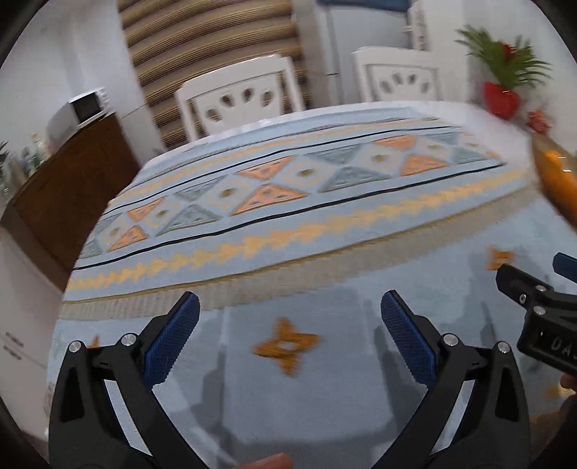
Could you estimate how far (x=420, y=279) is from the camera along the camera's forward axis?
14.9cm

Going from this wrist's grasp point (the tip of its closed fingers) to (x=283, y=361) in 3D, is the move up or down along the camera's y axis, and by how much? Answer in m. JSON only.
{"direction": "down", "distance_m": 0.051}

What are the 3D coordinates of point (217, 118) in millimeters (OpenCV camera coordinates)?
(-229, -363, 623)

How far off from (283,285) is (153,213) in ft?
0.766

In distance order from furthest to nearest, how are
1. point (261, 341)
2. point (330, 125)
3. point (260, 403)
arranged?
point (330, 125)
point (261, 341)
point (260, 403)

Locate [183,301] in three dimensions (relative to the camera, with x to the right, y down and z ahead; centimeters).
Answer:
(-5.2, 3.5, 9.8)

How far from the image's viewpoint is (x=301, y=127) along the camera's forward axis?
0.394 meters

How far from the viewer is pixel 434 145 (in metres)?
0.274

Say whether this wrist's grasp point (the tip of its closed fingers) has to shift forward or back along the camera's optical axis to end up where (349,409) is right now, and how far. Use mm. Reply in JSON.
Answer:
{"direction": "back", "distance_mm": 32}

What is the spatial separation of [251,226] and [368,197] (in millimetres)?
126

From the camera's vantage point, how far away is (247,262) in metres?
0.194

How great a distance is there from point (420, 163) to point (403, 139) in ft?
0.234

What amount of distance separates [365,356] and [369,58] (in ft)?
2.477

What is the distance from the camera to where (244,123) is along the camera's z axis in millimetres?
626

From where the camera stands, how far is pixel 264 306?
16.1 centimetres

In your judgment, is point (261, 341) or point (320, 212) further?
point (320, 212)

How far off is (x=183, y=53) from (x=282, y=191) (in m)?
1.746

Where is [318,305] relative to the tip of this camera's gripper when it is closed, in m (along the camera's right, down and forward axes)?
(0.022, 0.019, 0.024)

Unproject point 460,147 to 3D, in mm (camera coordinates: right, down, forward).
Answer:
(279, -135, 262)

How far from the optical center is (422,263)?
15.8 centimetres

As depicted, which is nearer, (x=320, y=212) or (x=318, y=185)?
(x=320, y=212)

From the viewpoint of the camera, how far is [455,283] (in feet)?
0.451

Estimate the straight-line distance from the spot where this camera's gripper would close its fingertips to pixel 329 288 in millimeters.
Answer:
45

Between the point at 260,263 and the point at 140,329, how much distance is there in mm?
132

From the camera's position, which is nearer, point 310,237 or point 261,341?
point 261,341

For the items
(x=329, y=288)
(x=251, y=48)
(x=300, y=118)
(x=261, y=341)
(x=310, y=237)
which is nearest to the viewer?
(x=261, y=341)

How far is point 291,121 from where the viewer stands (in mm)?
453
